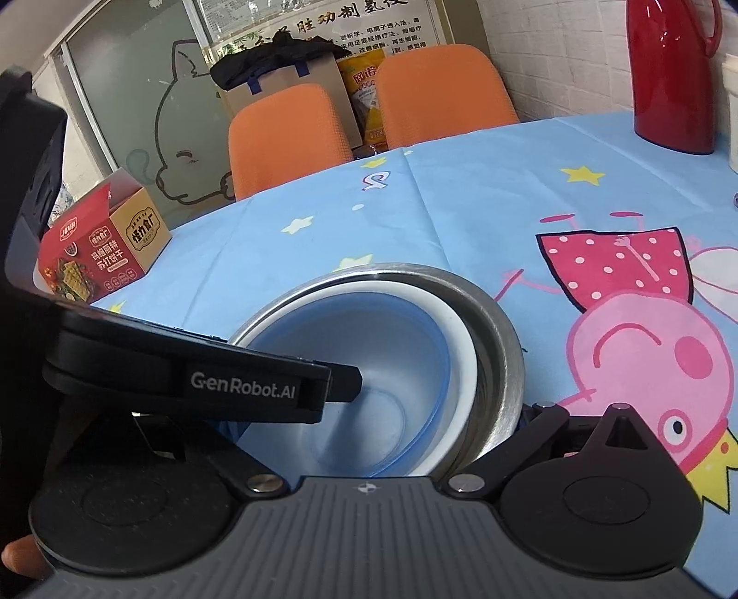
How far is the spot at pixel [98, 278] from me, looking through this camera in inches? 16.8
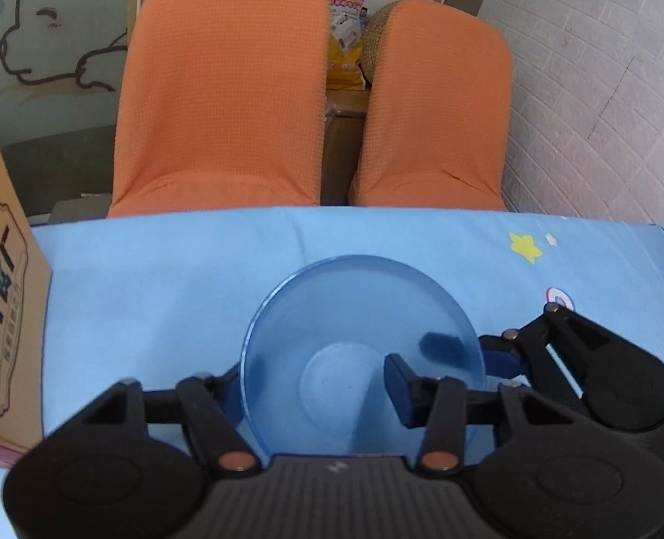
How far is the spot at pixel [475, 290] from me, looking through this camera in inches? 9.2
